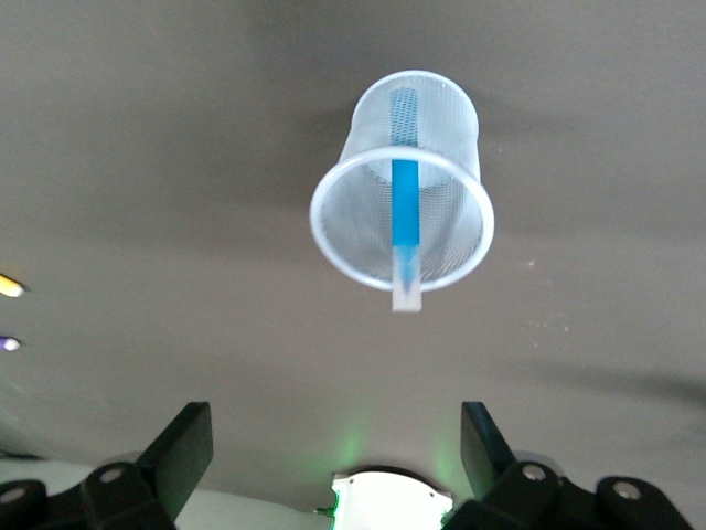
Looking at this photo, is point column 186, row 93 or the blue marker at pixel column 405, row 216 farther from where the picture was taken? Point column 186, row 93.
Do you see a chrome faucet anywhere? No.
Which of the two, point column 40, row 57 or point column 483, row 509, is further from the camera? Point column 40, row 57 is further away.
